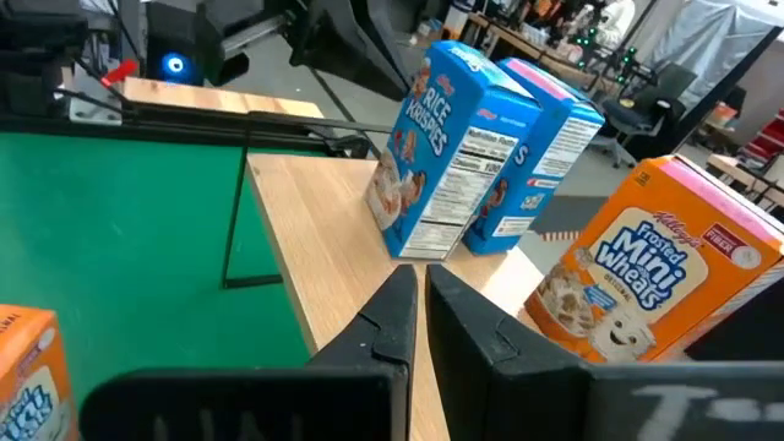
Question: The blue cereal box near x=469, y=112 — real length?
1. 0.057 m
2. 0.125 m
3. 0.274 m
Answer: 2.

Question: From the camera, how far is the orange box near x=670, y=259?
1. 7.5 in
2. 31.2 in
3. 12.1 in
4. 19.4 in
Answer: 1.

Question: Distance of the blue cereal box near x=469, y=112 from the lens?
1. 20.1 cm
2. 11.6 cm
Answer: 1.

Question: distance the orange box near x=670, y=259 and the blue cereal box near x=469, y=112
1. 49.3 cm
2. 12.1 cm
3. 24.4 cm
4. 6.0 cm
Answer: 2.

